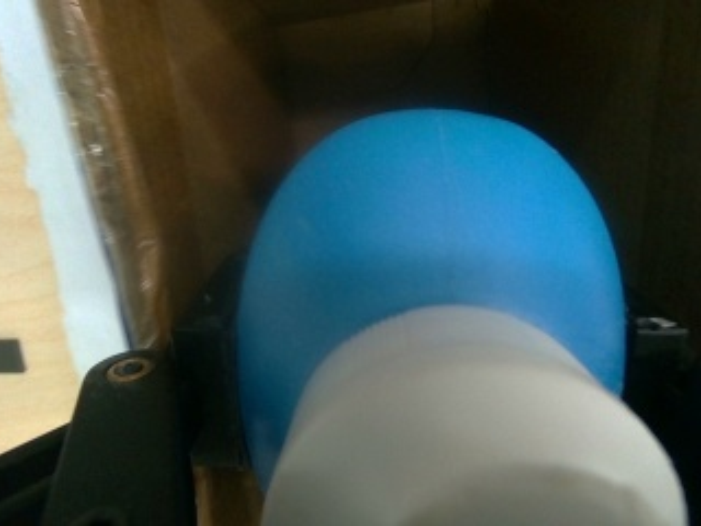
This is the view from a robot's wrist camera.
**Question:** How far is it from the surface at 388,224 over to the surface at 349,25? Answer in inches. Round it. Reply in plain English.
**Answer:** That's roughly 7 inches.

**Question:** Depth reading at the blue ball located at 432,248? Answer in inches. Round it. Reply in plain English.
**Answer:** It's roughly 3 inches from the lens.

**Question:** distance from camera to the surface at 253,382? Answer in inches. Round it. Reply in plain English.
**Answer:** I'd say 3 inches.

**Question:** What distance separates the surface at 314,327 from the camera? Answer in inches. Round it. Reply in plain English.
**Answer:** Approximately 3 inches.

